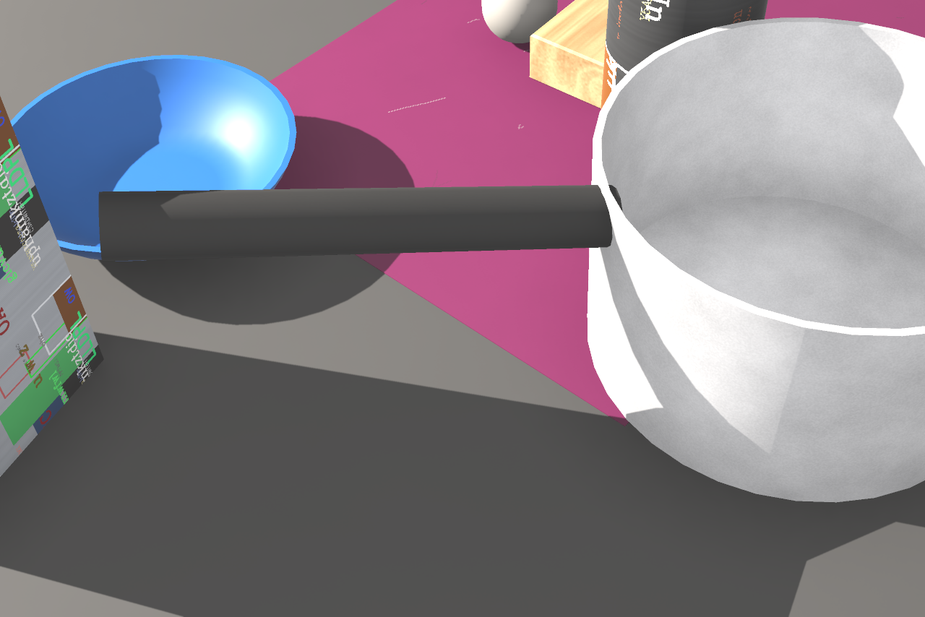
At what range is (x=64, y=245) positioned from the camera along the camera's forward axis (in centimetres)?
48.5

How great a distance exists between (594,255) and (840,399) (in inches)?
4.14

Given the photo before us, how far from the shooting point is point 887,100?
48.3 centimetres

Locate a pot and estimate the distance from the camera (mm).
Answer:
(730, 199), 535 mm

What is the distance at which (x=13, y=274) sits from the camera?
0.419 meters

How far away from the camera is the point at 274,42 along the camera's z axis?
0.636 metres

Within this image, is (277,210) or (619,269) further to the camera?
(619,269)

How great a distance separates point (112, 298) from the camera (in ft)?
1.674

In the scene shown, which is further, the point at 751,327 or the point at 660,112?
the point at 660,112

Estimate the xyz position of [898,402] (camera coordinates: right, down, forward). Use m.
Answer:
(0.142, 0.031, 0.384)

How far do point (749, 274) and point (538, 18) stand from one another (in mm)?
187

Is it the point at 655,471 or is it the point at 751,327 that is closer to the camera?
the point at 751,327

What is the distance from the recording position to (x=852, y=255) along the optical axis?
0.508 m

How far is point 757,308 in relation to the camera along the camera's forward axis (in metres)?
0.367

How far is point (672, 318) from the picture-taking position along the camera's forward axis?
0.393m

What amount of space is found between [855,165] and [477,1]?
0.243 m

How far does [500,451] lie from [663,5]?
7.39 inches

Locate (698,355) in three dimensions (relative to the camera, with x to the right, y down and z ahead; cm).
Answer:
(7.9, 1.6, 39.5)
